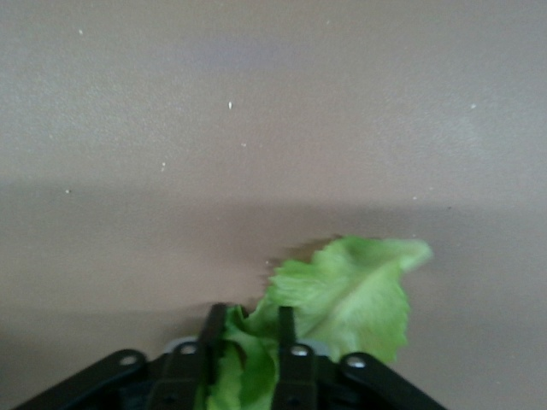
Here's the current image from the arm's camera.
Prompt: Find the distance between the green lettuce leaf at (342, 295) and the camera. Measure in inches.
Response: ~5.7 inches

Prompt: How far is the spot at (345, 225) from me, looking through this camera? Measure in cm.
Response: ~15.8 centimetres

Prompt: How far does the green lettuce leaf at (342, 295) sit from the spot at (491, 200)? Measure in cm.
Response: ~8.9 centimetres

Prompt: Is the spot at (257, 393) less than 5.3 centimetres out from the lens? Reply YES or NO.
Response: NO

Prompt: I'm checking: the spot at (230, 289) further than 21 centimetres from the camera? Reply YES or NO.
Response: NO

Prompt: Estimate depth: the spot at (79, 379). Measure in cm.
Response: ~10.1 centimetres

